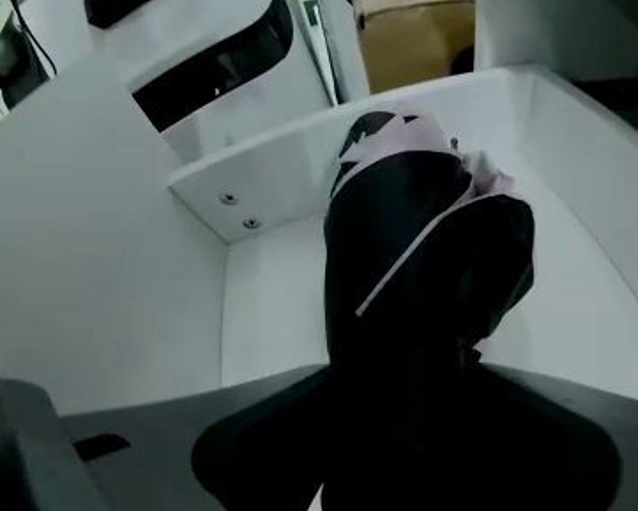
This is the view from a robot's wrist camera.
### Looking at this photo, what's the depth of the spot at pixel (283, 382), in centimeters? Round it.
That's 9 centimeters.

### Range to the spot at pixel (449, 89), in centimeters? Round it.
Roughly 16 centimeters from the viewpoint.

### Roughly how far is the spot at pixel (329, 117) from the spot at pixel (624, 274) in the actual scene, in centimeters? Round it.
Looks like 24 centimeters.

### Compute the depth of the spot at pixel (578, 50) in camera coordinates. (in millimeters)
Roughly 119 millimeters from the viewpoint.

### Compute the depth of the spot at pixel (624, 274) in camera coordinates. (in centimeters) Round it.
Close to 11 centimeters.

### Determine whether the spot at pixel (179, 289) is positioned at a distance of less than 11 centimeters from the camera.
nope

